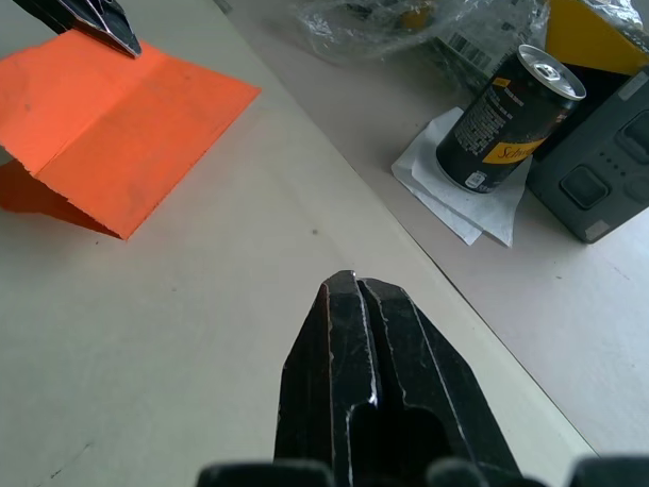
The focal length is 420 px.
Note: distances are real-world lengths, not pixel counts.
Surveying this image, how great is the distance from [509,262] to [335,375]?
0.795 feet

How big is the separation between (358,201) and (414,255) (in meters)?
0.046

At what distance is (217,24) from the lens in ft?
0.968

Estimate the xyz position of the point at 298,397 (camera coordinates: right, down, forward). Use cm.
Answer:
(-0.4, 2.3, 6.3)

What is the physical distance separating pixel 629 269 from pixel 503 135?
0.178 m

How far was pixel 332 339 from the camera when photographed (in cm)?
6.7

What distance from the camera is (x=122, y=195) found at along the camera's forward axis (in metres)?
0.173

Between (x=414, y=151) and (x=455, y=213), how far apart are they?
0.056 metres

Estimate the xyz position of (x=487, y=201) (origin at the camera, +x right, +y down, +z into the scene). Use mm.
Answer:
(120, -31, 303)

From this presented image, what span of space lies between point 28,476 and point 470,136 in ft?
0.921

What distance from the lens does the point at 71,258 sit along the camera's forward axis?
163 millimetres

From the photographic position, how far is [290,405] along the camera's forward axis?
0.063m

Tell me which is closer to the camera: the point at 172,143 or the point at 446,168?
the point at 172,143

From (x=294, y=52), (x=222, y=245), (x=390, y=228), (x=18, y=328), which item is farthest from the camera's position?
(x=294, y=52)

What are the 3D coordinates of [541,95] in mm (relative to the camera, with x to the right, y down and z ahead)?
(130, -89, 245)

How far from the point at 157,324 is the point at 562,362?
212 millimetres

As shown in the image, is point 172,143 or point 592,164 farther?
point 592,164

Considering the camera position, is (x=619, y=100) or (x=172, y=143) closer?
(x=172, y=143)

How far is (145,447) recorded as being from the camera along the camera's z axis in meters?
0.138

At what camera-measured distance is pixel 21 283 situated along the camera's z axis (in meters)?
0.152

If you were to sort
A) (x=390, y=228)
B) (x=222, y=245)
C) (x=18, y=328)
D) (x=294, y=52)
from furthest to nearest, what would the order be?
(x=294, y=52) > (x=390, y=228) > (x=222, y=245) > (x=18, y=328)

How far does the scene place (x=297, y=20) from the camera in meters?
0.338

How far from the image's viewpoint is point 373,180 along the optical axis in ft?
0.877
